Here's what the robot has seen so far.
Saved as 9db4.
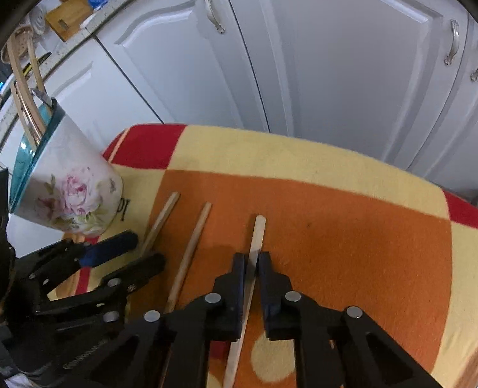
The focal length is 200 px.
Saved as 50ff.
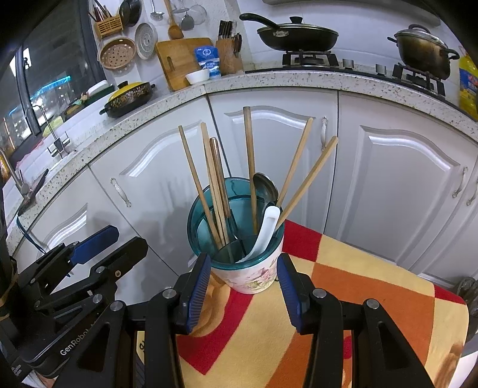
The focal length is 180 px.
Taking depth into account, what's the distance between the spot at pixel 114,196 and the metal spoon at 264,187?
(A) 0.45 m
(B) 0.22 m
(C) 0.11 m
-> A
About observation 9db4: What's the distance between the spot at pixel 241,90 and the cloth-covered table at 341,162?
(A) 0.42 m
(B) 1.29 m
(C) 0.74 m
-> A
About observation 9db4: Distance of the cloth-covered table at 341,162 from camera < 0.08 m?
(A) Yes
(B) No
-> B
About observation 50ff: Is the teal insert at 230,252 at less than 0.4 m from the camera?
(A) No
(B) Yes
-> B
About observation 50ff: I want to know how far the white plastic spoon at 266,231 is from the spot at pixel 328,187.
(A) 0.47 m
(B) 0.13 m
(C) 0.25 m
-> A
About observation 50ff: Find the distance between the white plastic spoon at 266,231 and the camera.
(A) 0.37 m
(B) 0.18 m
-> B
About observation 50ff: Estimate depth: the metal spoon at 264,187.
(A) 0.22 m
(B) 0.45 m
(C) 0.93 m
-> A
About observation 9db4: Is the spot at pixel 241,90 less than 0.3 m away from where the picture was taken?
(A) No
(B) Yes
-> A
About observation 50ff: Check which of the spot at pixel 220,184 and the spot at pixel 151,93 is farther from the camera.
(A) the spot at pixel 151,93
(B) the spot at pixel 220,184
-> A
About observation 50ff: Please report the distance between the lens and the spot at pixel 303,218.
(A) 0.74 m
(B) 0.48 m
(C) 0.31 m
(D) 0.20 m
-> A
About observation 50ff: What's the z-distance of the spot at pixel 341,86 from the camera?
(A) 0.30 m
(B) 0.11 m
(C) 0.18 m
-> A
